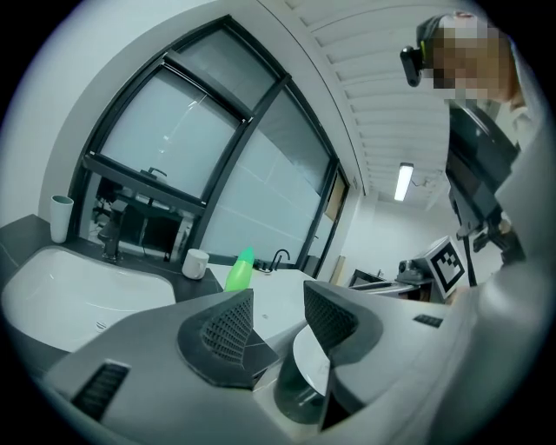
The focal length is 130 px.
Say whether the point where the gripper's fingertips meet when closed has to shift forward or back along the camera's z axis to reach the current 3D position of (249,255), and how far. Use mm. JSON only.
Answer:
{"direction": "forward", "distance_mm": 132}

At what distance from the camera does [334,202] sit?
8.179 feet

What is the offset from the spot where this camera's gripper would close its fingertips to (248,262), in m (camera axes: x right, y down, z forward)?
(-0.065, 0.024, 0.119)

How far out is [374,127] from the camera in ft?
4.65

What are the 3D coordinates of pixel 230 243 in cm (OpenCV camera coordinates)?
(-45.8, 22.2, 118.2)

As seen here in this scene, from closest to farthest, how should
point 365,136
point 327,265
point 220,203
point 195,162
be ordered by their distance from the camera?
point 195,162, point 220,203, point 365,136, point 327,265

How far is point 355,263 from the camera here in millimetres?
2887

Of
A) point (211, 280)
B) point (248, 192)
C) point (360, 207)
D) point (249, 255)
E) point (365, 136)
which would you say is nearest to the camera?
point (249, 255)

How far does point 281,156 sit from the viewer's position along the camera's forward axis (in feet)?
4.41

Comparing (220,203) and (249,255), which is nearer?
(249,255)

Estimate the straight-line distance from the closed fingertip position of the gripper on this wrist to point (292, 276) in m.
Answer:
1.62

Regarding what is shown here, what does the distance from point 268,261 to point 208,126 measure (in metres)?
1.52

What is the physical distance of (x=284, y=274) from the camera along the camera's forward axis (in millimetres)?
1561

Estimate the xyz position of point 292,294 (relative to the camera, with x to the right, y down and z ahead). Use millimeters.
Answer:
(117, 656, 1067)

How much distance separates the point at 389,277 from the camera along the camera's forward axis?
2.35 m

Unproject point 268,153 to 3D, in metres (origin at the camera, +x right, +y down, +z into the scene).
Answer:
(-0.111, -0.665, 1.212)

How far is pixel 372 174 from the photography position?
8.092 ft

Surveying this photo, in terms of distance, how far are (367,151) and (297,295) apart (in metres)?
2.56

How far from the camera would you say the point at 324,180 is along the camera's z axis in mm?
2133

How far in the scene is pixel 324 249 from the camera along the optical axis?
2718 millimetres

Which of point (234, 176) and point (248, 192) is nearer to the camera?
point (234, 176)

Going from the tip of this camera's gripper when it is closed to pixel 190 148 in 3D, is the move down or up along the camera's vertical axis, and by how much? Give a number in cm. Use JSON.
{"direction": "up", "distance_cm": 55.9}

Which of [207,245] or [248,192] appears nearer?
[207,245]

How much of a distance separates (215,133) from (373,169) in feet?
9.44

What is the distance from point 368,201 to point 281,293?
323.6 centimetres

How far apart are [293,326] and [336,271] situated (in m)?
2.37

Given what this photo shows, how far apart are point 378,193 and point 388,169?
1038 millimetres
